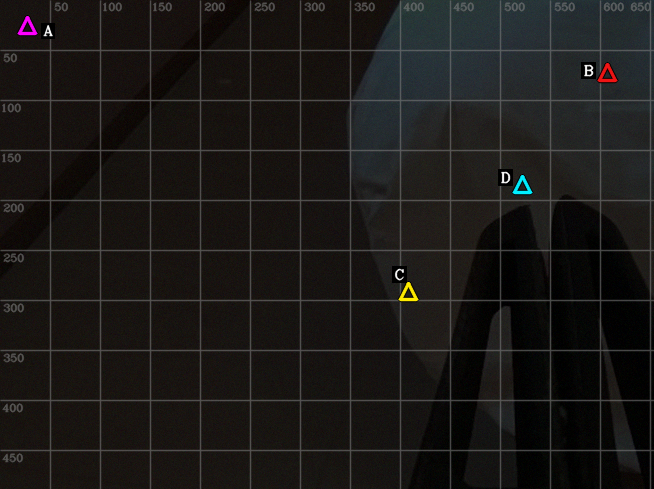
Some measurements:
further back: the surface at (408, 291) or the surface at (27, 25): the surface at (27, 25)
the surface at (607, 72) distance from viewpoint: 44.7 centimeters
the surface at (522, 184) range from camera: 46.3 centimeters
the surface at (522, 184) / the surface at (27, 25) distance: 97.6 centimeters
